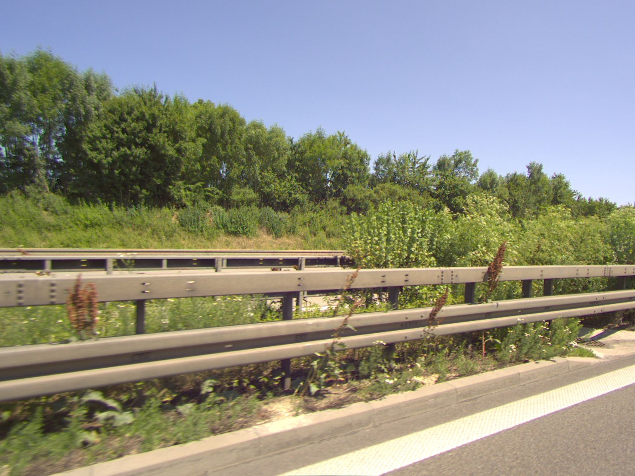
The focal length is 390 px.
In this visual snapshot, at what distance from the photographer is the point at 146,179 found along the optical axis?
2743 centimetres

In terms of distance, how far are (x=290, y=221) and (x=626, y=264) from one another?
2434cm

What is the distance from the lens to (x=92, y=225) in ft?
77.6

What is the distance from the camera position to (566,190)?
5667cm

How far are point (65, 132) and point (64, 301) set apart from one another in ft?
92.2

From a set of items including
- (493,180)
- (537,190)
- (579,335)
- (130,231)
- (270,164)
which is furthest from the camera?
(537,190)

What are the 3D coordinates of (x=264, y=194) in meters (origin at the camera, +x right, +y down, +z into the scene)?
(-4.34, -3.39, 32.33)

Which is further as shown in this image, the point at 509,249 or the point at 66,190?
the point at 66,190

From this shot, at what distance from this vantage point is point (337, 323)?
3.43 m

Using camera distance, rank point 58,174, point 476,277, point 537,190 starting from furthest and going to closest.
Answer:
point 537,190, point 58,174, point 476,277

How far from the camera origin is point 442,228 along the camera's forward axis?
22.3ft

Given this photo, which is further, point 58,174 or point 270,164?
point 270,164

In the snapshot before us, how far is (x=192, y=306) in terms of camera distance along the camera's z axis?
3.97 meters

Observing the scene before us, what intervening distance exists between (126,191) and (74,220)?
14.5 feet

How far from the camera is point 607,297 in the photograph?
255 inches

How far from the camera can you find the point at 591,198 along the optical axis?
5864 centimetres

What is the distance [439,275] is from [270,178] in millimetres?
28564

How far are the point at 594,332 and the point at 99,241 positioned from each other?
76.4 feet

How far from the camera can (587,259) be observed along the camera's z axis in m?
7.79

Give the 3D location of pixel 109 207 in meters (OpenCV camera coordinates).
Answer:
(-13.59, -1.91, 26.08)

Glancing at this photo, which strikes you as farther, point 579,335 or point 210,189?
point 210,189

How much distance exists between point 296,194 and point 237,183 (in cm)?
494

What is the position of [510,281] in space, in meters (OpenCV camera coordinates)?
(3.26, 0.71, 6.47)
